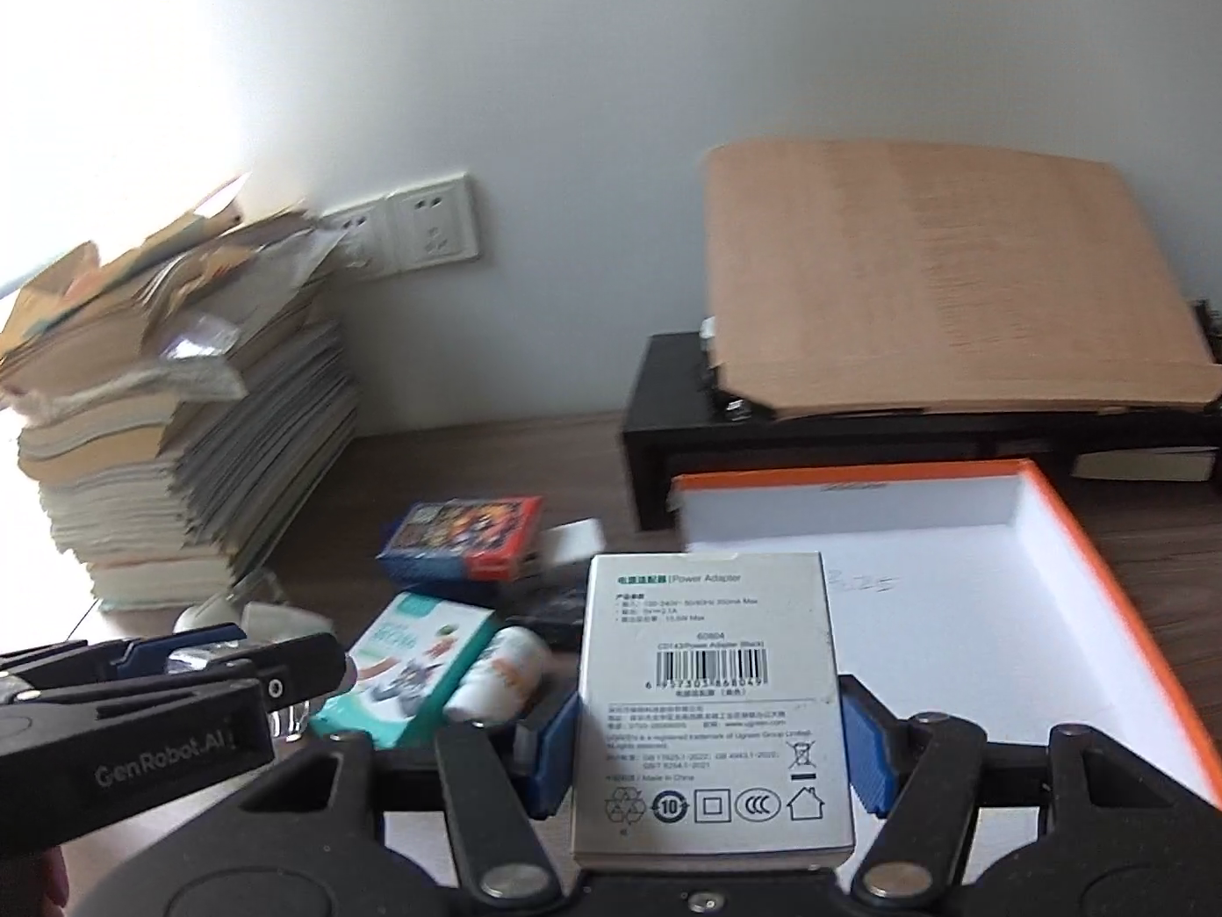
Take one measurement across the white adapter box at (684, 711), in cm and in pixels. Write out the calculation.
Actual size: about 5.1 cm
Edge pixels: (581, 713), (839, 709)
Size in pixels = sqrt((839 - 581)^2 + (713 - 709)^2) = 258 px
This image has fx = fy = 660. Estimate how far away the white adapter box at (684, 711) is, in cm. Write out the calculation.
Depth = focal length * actual size / size in pixels = 660 * 5.1 / 258 = 13.0 cm
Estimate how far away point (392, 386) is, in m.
0.618
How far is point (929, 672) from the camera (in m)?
0.314
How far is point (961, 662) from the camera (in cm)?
31.6
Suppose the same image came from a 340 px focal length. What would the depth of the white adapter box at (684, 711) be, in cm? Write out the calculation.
Depth = focal length * actual size / size in pixels = 340 * 5.1 / 258 = 6.7 cm
